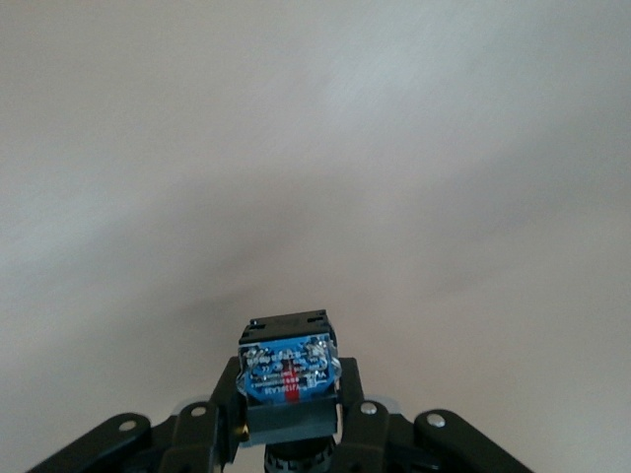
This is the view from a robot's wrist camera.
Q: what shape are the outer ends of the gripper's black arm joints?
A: rounded
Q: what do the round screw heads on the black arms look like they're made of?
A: silvery metal
Q: Quick sanity check: the spot seen at <287, 367> more than 0.09 meters out from the camera?
A: Yes.
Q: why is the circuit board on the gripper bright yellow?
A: it's actually blue, not yellow.
